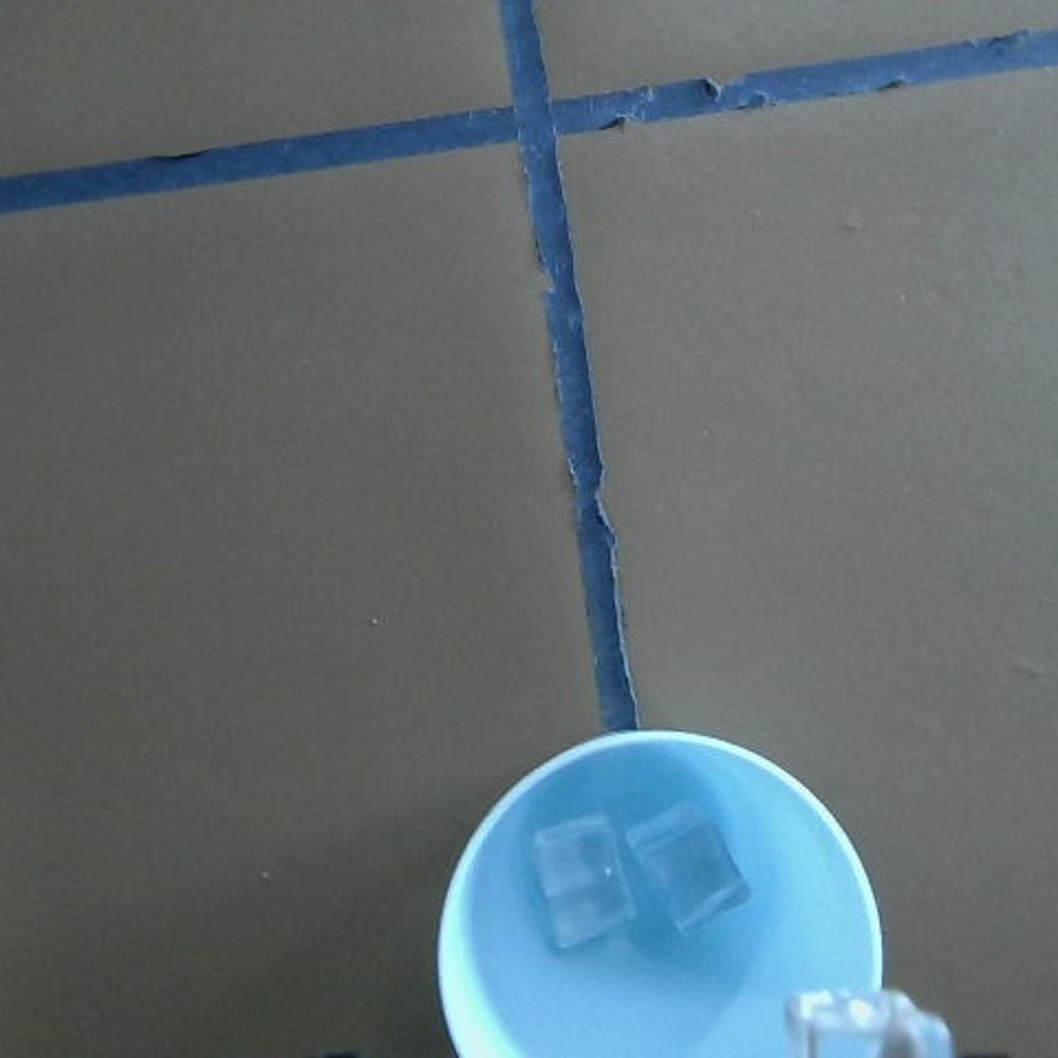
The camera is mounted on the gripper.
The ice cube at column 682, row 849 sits 0.248 meters from the camera.
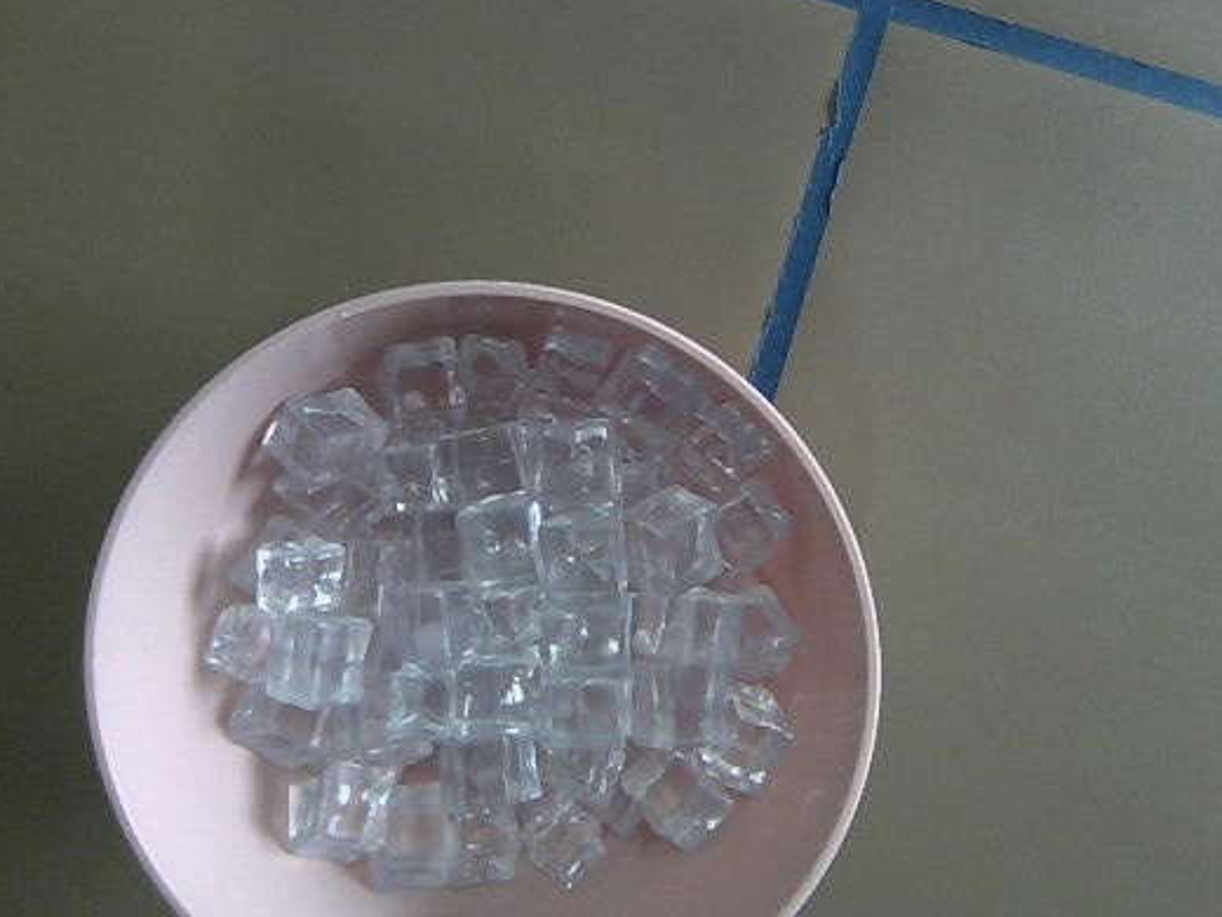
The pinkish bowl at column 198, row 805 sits 0.302 meters from the camera.
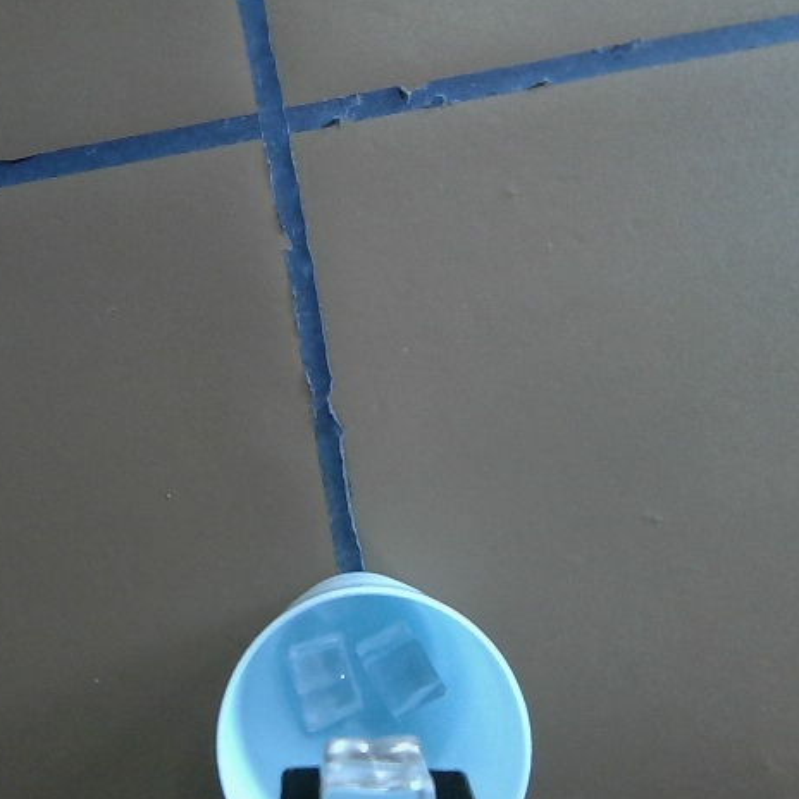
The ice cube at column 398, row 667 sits 0.268 meters from the camera.
